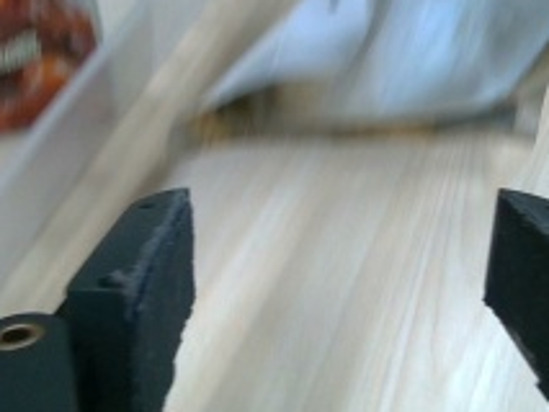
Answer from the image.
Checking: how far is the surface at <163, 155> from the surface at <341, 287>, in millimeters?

About 81 mm.

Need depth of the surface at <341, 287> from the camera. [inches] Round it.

About 8 in.

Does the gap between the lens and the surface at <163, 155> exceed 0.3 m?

No.

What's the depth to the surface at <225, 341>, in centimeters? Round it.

About 18 cm.

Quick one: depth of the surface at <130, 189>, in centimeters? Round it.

About 20 cm.

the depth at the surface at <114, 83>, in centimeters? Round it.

About 19 cm.

